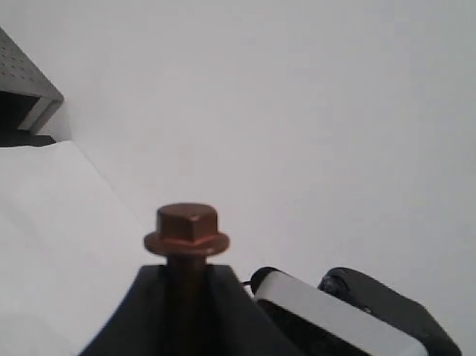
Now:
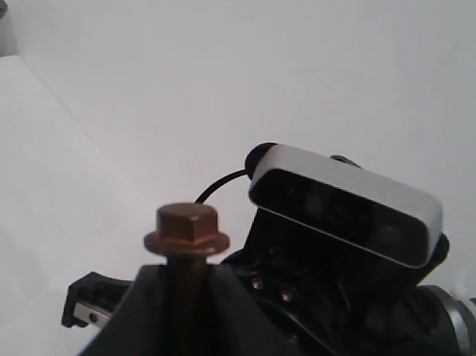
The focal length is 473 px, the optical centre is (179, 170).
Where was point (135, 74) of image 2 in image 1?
[175, 156]
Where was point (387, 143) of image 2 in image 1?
[427, 223]
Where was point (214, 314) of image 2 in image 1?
on the gripper
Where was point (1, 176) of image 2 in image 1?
[47, 255]
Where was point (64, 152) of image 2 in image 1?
[108, 230]
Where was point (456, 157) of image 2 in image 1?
out of view
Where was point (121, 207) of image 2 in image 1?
hidden
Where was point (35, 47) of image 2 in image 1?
[86, 133]
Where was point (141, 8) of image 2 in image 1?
[182, 97]
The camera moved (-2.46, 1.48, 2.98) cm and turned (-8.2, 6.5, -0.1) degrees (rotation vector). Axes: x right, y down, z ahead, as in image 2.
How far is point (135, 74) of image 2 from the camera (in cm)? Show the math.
Same point in image 1: (175, 156)
Lens distortion: small
With the camera's turn undone = (175, 156) rotated by (8.2, -6.5, 0.1) degrees = (121, 87)
Disparity in x = 121 − 135 = -14 px
Pixels from centre = 121 − 179 = -58 px
Depth = (focal length × move right − pixels from centre × move ahead) ÷ disparity = (473 × (-2.46) − (-58) × 2.98) ÷ (-14) = (-1163.58 − (-172.84)) ÷ (-14) = -990.74 ÷ (-14) = 70.8 cm
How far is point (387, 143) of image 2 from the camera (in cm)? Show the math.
Same point in image 1: (427, 223)
Lens distortion: small
With the camera's turn undone = (427, 223) rotated by (8.2, -6.5, 0.1) degrees = (361, 154)
Disparity in x = 361 − 387 = -26 px
Pixels from centre = 361 − 179 = 182 px
Depth = (focal length × move right − pixels from centre × move ahead) ÷ disparity = (473 × (-2.46) − 182 × 2.98) ÷ (-26) = (-1163.58 − 542.36) ÷ (-26) = -1705.94 ÷ (-26) = 65.6 cm
